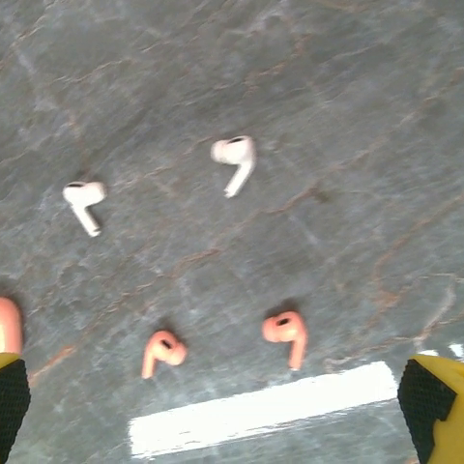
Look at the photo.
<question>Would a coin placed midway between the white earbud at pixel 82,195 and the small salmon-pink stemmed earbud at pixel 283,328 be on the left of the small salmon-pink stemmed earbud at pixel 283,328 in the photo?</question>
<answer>yes</answer>
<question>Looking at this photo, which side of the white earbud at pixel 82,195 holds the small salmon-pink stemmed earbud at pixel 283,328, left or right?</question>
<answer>right</answer>
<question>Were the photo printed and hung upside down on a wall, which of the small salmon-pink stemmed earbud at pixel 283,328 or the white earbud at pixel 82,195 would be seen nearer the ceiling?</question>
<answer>the small salmon-pink stemmed earbud</answer>
